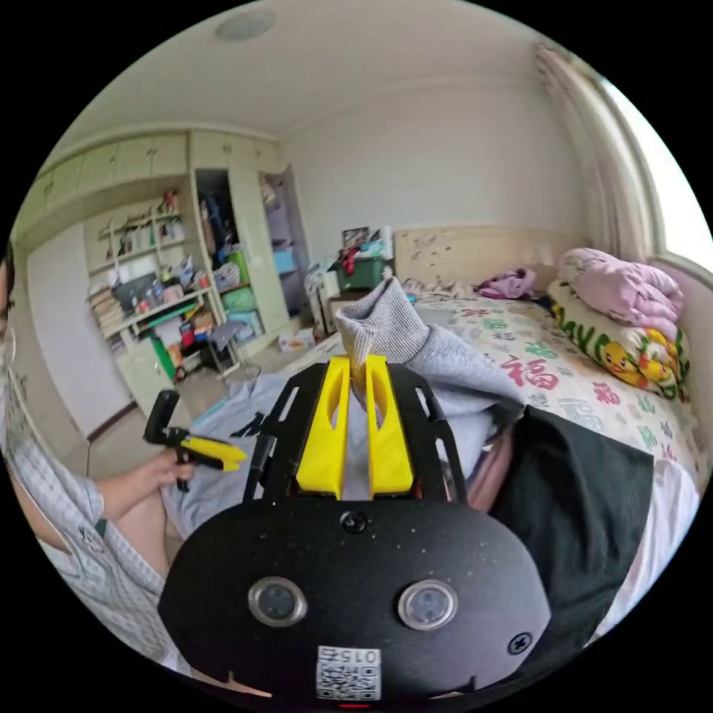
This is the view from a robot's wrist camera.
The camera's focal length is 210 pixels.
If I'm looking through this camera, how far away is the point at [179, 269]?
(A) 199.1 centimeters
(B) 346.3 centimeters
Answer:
A
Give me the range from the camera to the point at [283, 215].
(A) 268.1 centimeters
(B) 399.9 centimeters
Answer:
A
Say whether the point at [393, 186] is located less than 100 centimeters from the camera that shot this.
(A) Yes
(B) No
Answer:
B
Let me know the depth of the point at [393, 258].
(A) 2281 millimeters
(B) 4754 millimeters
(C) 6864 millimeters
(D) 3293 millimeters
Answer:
A
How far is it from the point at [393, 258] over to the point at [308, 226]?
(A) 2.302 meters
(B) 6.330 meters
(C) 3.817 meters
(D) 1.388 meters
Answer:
D
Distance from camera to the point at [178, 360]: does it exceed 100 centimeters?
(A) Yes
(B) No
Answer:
A
